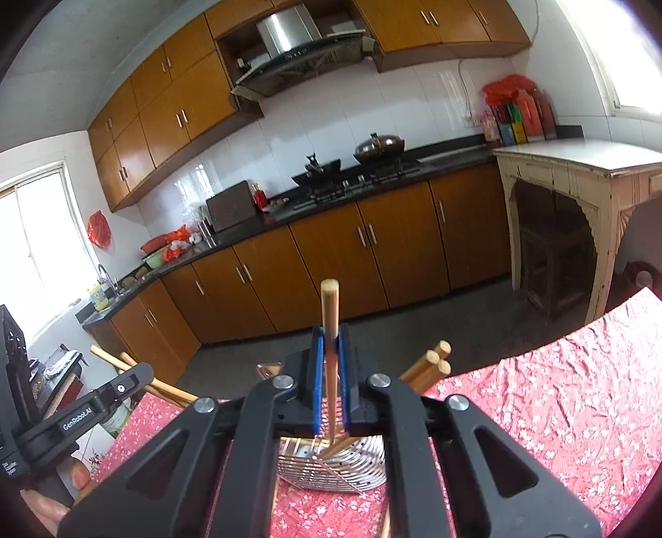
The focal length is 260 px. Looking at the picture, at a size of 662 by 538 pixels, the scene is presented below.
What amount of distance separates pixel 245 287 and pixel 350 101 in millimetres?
1422

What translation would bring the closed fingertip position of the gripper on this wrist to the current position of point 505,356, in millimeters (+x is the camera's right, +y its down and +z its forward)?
(768, 344, 745)

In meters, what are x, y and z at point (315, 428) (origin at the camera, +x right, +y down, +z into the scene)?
(-0.004, 0.047, 0.065)

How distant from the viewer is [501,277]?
1335 mm

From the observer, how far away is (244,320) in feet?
5.426

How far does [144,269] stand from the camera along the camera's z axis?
75.52 inches

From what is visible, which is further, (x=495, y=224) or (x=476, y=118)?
(x=476, y=118)

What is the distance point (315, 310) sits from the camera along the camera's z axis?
5.031ft

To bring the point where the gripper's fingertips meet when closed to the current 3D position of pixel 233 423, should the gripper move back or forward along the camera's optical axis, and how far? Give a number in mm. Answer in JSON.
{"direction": "back", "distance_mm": 64}

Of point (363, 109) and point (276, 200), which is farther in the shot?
point (276, 200)

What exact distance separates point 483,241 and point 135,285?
2.339 m

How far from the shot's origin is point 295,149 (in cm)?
164.9

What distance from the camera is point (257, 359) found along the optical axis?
1.543 m

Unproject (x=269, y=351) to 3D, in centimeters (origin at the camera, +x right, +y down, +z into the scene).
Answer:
(-39.5, 53.1, 157.9)

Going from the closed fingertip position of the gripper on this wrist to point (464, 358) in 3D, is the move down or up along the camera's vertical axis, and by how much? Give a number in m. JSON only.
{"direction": "down", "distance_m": 0.363}

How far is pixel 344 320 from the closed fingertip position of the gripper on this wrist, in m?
1.459

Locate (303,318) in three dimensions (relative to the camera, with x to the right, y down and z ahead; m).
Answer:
(-0.166, 0.303, 1.576)

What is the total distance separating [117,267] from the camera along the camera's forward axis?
1673 millimetres

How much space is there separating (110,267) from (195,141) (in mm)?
1325

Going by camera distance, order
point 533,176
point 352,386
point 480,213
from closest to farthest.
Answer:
point 352,386 → point 533,176 → point 480,213

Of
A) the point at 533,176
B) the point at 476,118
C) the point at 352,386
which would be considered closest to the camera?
the point at 352,386

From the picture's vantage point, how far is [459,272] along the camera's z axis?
4.300ft

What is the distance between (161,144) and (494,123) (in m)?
2.320

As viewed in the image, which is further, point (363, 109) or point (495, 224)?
point (363, 109)

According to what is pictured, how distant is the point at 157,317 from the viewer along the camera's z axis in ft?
4.909

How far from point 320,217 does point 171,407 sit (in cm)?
106.0

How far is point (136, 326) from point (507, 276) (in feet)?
7.942
